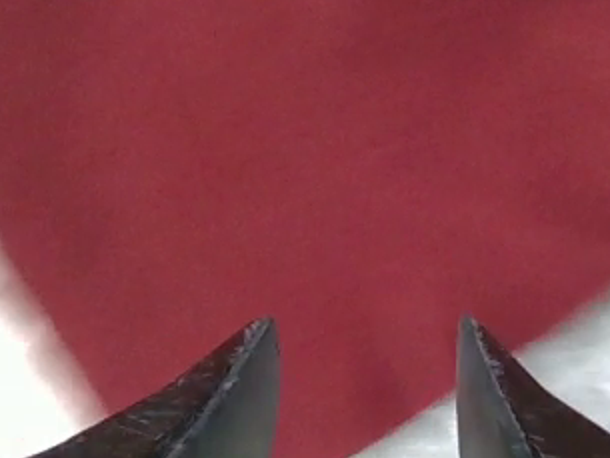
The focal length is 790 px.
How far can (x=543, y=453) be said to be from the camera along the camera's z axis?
0.082m

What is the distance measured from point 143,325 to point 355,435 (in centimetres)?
7.2

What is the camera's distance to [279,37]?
0.728ft

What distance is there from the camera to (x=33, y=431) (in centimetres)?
26.9

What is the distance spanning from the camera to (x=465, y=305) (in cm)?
21.9

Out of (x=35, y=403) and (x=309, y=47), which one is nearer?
(x=309, y=47)

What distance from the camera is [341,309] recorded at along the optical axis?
0.229 m

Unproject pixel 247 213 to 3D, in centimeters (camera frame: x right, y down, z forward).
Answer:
(-1.6, -0.5, 23.1)

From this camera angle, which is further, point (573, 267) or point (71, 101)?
point (71, 101)

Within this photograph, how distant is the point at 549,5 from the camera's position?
195 mm

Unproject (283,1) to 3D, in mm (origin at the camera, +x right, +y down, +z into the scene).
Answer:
(-6, -63, 220)

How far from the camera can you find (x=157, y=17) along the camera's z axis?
0.229 metres

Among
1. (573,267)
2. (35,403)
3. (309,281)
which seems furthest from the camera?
(35,403)

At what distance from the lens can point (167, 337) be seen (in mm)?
244

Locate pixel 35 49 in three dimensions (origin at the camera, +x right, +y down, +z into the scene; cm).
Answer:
(-7.9, -5.3, 24.2)

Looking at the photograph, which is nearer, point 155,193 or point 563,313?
point 563,313

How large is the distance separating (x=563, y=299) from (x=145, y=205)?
0.408 ft

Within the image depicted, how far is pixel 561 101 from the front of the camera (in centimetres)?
19.9

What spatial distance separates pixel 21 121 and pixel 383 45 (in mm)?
113

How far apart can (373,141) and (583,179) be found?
58mm

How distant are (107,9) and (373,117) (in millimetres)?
83

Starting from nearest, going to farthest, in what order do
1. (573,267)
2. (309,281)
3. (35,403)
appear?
(573,267) → (309,281) → (35,403)

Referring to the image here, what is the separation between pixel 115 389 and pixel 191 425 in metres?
0.165
